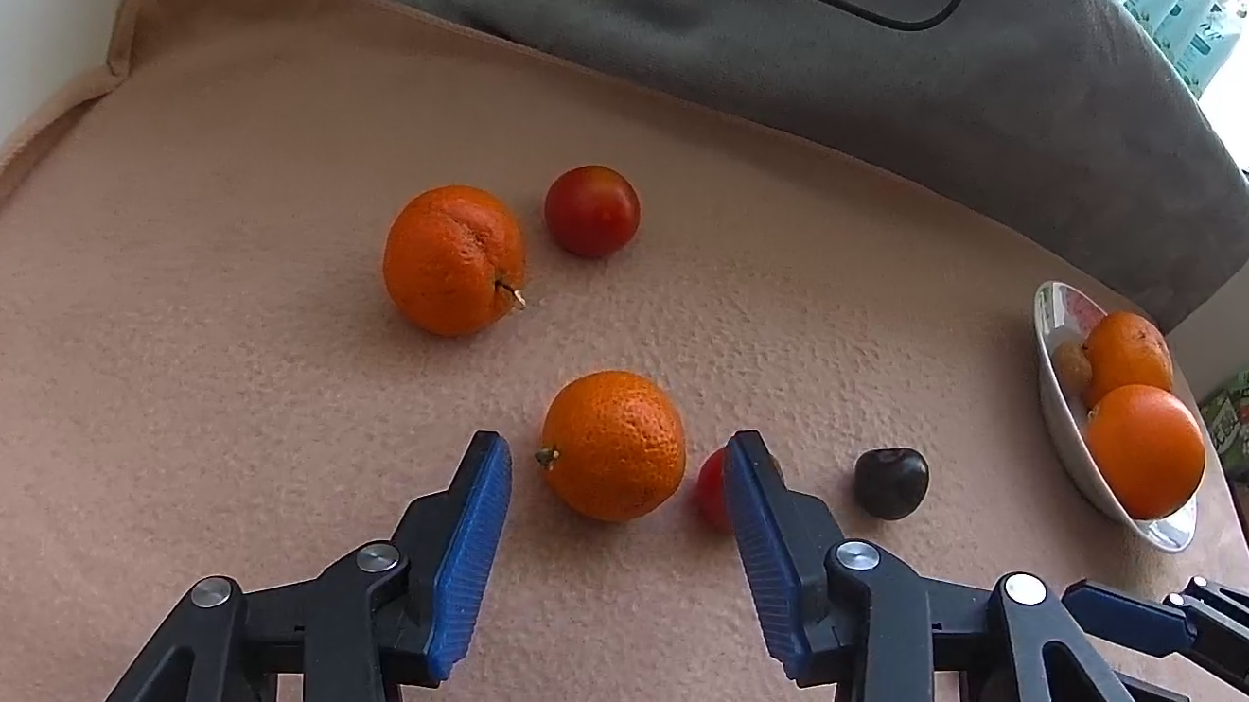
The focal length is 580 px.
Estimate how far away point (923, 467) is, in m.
0.158
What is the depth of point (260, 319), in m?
0.137
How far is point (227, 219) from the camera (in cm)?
15.1
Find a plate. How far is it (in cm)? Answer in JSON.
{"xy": [1063, 313], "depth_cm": 27.2}
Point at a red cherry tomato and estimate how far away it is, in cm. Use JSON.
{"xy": [589, 207], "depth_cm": 18.3}
